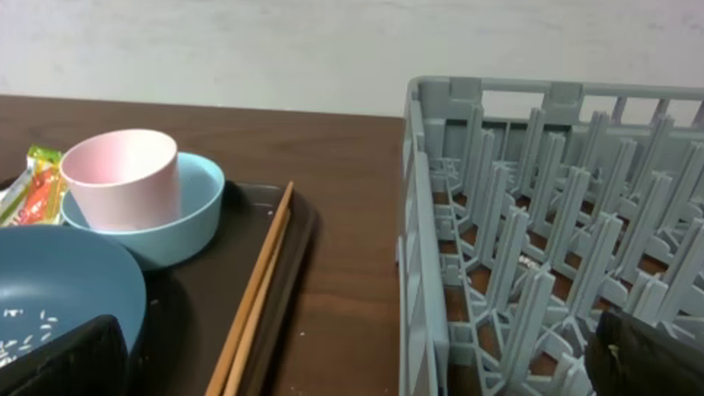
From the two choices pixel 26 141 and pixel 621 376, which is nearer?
pixel 621 376

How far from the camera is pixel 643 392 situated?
81 millimetres

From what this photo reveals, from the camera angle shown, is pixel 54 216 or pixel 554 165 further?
pixel 554 165

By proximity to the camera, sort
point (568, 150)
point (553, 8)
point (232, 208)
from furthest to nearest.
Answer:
point (553, 8), point (568, 150), point (232, 208)

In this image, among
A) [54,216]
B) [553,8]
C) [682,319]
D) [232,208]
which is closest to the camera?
[682,319]

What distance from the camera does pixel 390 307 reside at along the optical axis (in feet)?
1.095

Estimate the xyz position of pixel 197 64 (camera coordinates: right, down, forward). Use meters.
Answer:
(-0.203, -0.175, 0.610)

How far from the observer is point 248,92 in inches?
24.52

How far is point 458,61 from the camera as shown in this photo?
0.573 m

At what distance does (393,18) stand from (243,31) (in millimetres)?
187

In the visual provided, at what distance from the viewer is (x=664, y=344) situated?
7.7cm

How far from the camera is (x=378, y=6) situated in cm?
54.9

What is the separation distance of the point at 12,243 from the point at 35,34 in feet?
1.410

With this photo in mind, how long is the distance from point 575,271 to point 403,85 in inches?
13.13

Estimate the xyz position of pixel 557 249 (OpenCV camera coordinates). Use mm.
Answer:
(151, 38, 348)

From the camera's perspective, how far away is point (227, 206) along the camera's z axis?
1.412ft

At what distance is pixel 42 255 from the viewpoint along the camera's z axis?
318mm

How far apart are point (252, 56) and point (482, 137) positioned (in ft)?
1.035

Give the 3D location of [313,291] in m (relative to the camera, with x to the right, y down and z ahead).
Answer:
(-0.028, 0.068, 0.346)

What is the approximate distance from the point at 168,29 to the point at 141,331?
1.514ft

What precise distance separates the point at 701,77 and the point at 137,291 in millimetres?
638

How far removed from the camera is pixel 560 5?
0.527 meters
